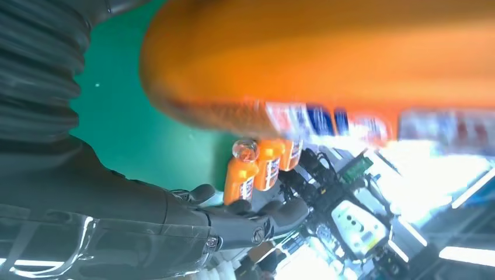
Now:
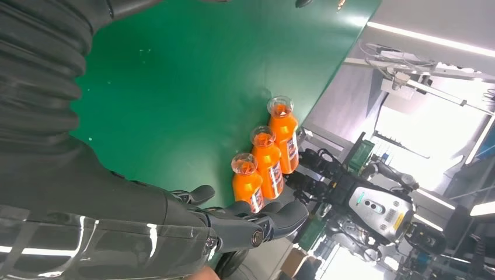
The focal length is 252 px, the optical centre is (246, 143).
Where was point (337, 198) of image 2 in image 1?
[321, 204]
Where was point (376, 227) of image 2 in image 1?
[349, 243]
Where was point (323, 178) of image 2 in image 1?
[313, 180]
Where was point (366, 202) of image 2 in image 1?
[348, 217]
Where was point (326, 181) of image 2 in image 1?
[316, 184]
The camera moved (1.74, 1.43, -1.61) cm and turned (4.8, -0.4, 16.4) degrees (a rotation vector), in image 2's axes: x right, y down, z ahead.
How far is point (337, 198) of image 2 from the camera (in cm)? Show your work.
Match in image 1: (321, 204)
Lens distortion: small
With the camera's turn undone = (321, 204) rotated by (-4.8, 0.4, -16.4) degrees = (342, 202)
Parallax in x = 342 - 337 = 5 px, too small to triangulate
Estimated depth ≈ 101.9 cm
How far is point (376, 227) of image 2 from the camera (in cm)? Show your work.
Match in image 1: (349, 243)
Lens distortion: small
With the camera's turn undone = (349, 243) rotated by (-4.8, 0.4, -16.4) degrees = (382, 233)
Parallax in x = 382 - 376 = 6 px, too small to triangulate
Estimated depth ≈ 92.3 cm
